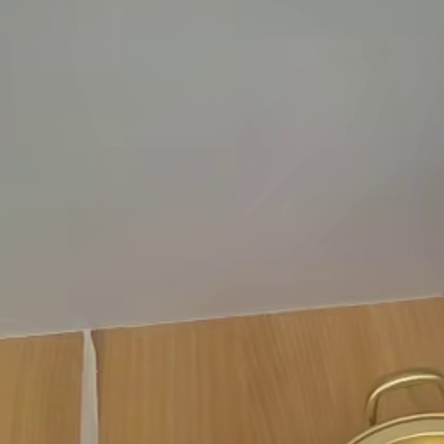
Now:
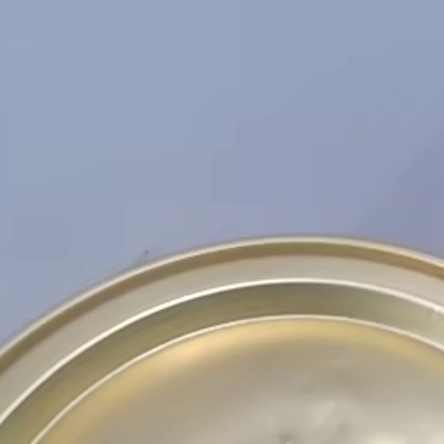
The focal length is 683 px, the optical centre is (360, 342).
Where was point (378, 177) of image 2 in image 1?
out of view
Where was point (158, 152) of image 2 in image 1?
out of view
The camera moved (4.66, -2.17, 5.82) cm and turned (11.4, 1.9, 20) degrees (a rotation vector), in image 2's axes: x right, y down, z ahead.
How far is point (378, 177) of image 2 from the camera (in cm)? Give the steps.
Match in image 1: out of view, so can't triangulate
Depth ~ 29.8 cm
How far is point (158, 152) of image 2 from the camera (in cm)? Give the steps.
Match in image 1: out of view, so can't triangulate
Depth ~ 24.3 cm
